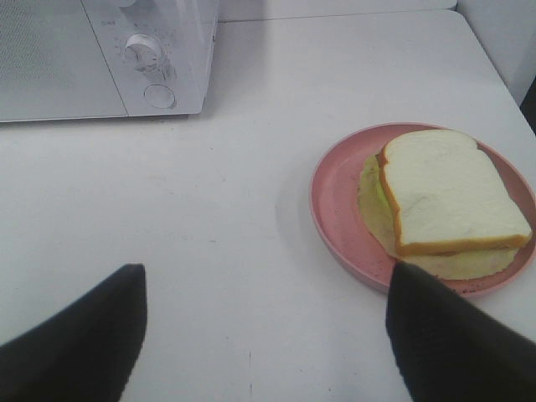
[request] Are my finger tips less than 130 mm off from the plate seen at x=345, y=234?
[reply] No.
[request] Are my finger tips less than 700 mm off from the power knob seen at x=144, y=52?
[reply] Yes.
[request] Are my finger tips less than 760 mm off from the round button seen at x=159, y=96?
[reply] Yes.
